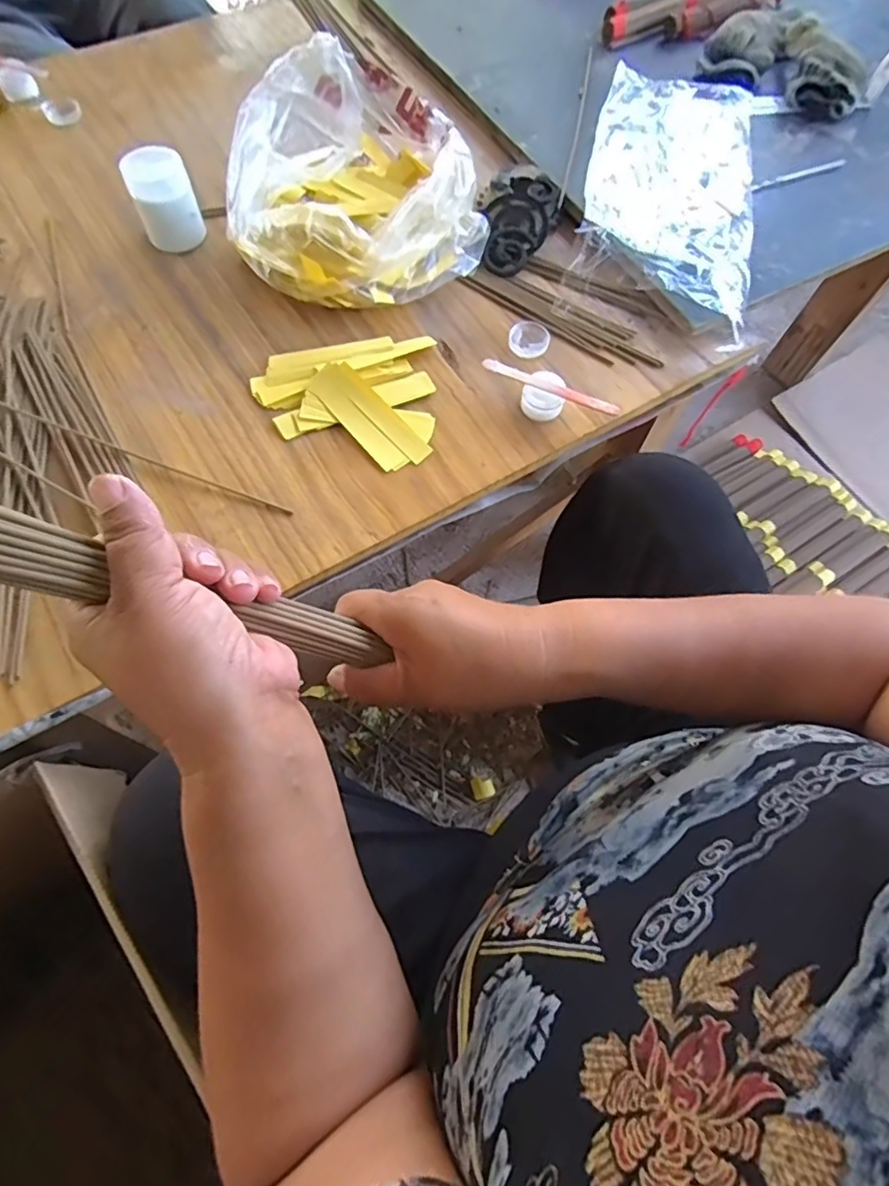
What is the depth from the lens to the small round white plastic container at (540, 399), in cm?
50.2
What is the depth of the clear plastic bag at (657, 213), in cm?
58.7
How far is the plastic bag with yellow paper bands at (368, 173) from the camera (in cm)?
54.3
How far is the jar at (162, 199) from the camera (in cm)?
54.8
